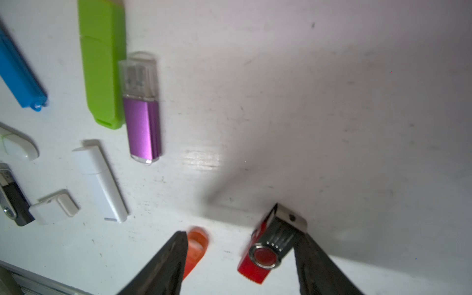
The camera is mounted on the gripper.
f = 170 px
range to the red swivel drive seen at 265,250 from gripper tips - 1.7 centimeters.
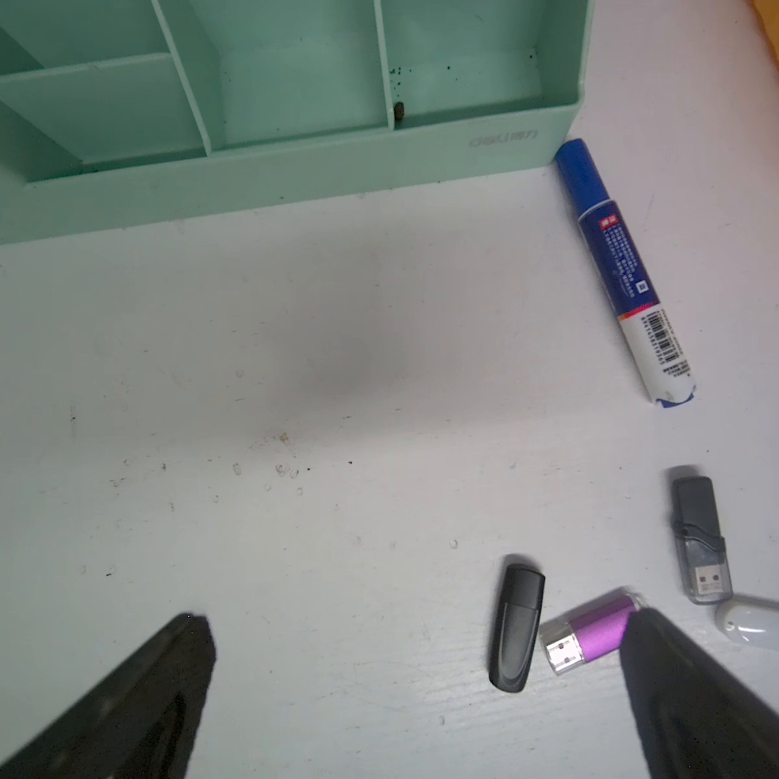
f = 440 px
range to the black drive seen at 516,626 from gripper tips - 12.7 centimeters.
